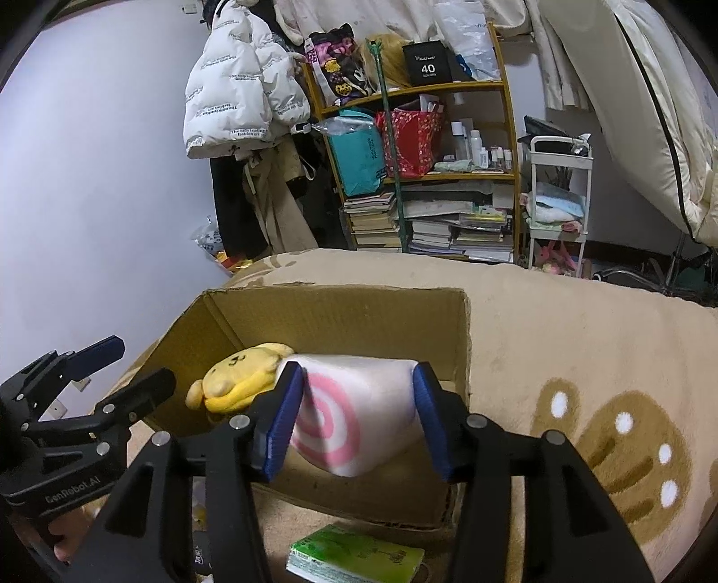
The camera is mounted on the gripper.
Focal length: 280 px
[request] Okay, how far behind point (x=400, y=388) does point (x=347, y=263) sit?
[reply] by 37.6 centimeters
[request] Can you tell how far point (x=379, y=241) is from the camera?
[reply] Depth: 111.4 centimeters.
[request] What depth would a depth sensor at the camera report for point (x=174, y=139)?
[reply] Somewhere near 89.9 centimeters.
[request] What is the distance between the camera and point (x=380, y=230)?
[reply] I'd say 107.8 centimeters.
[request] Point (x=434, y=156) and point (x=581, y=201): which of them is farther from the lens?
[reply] Point (x=434, y=156) is further.
